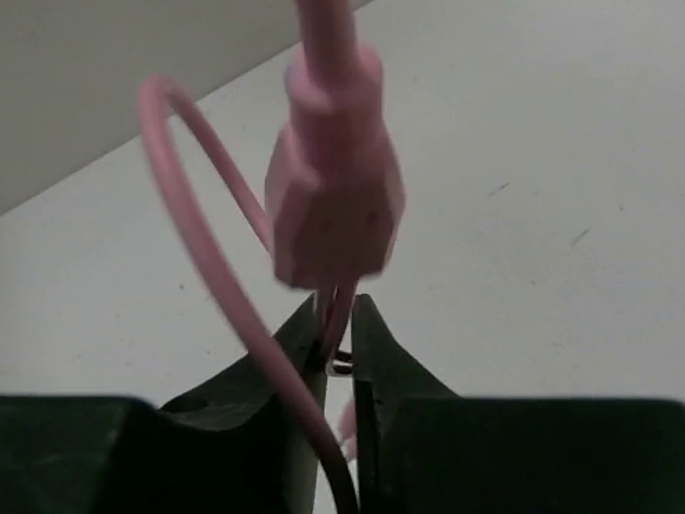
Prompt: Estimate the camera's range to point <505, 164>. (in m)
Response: 0.375 m

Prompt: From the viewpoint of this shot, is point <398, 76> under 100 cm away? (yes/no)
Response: Yes

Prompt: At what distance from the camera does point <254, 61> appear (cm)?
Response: 54.5 cm

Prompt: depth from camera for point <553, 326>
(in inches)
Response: 11.5 in

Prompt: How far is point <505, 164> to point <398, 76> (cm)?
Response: 15.0 cm

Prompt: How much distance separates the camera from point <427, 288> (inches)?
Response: 13.0 in

